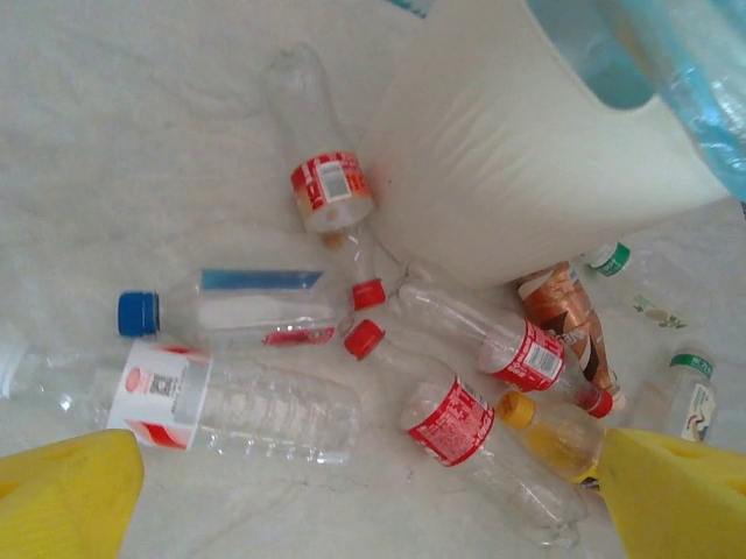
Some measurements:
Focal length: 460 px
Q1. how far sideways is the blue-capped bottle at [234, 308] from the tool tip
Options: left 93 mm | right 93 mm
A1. left 93 mm

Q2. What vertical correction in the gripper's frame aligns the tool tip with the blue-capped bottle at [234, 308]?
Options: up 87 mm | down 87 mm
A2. down 87 mm

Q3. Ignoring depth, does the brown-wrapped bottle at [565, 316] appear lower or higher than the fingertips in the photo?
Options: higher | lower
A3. higher

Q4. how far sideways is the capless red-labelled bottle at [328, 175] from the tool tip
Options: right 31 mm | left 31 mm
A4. left 31 mm

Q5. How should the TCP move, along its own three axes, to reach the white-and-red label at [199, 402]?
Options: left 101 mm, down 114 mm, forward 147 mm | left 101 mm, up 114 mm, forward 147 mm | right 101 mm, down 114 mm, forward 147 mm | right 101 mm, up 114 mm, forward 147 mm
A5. left 101 mm, down 114 mm, forward 147 mm

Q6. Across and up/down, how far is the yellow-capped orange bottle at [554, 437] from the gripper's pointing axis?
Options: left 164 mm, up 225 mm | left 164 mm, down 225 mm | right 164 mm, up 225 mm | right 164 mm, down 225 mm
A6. right 164 mm, down 225 mm

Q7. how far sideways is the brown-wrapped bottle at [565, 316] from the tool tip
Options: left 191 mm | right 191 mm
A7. right 191 mm

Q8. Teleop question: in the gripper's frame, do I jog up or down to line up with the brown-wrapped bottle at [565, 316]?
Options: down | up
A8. down

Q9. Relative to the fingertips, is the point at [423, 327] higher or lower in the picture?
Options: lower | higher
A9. higher

